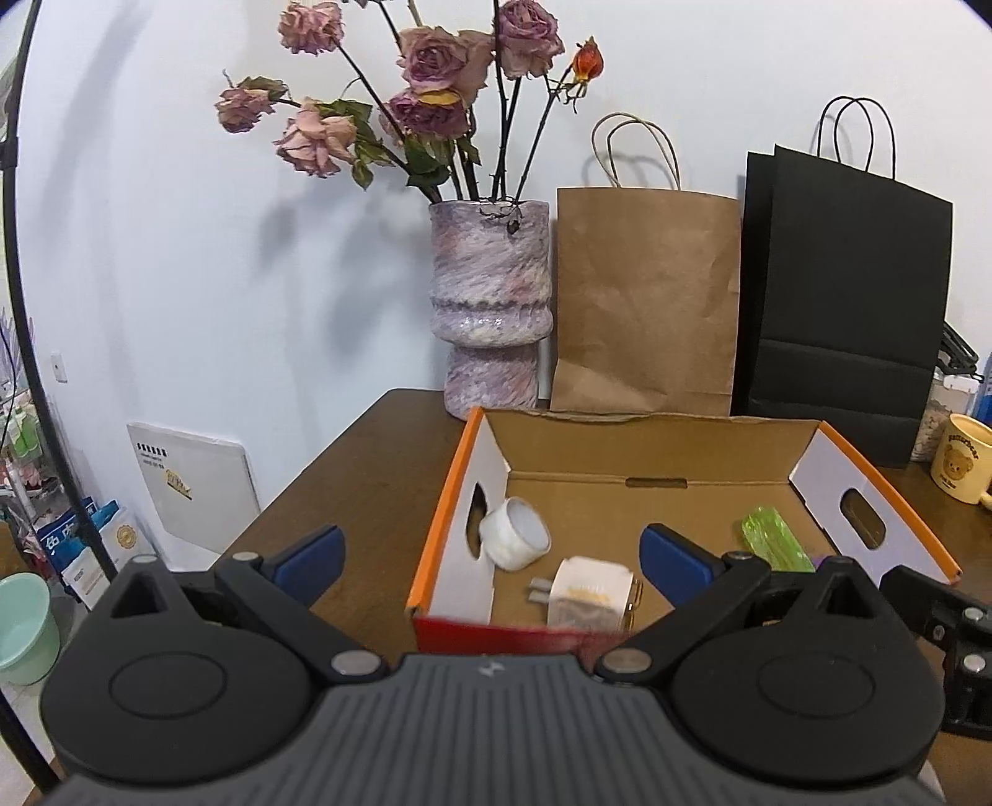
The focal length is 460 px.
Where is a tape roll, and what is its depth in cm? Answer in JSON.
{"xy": [514, 535], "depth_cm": 28.3}
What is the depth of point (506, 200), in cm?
40.9
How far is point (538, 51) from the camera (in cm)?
28.2
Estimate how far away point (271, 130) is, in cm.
53.2
